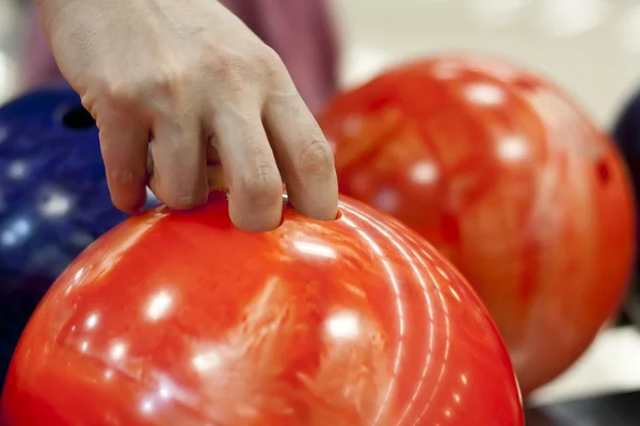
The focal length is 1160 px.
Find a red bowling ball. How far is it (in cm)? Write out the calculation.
Position in the image: (496, 194)
Edge pixels: (384, 76), (611, 312)
Size in the image = sqrt((611 - 384)**2 + (312 - 76)**2) = 327 px
Physical size ~ 20.9 cm
Depth = focal length * physical size / size in the image = 1160 * 20.9 / 327 = 74.1 cm
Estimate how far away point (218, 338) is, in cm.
51.7
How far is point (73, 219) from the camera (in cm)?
69.9
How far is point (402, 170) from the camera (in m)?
0.735
